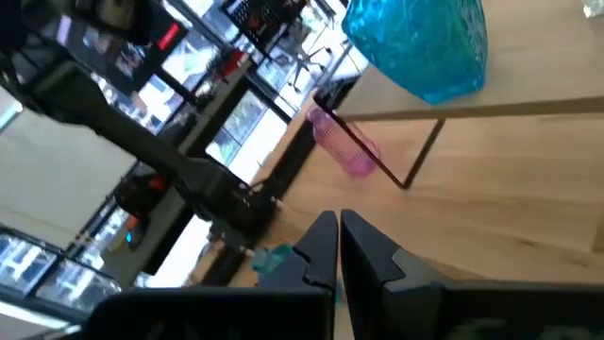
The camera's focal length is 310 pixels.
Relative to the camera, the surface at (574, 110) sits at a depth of 6.4 inches.
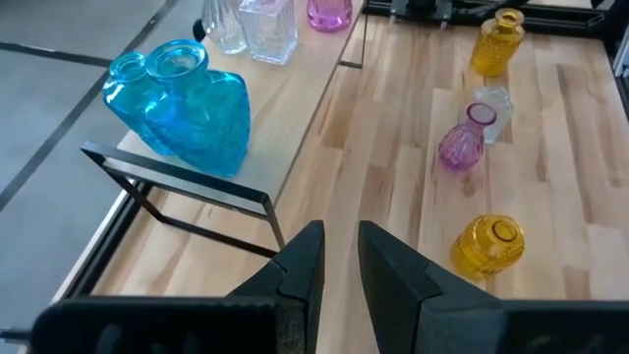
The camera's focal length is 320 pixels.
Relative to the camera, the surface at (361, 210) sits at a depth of 18.1 inches.
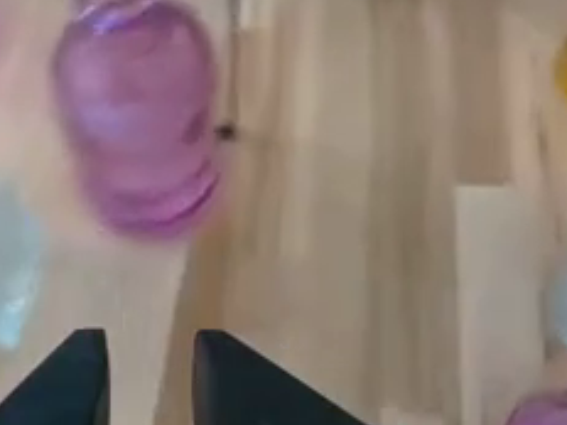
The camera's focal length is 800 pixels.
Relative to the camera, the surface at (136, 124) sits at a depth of 10.9 inches.
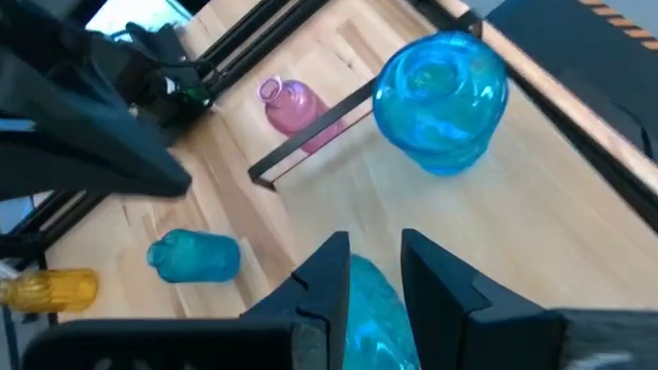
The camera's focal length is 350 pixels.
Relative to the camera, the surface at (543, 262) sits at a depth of 8.2 inches.
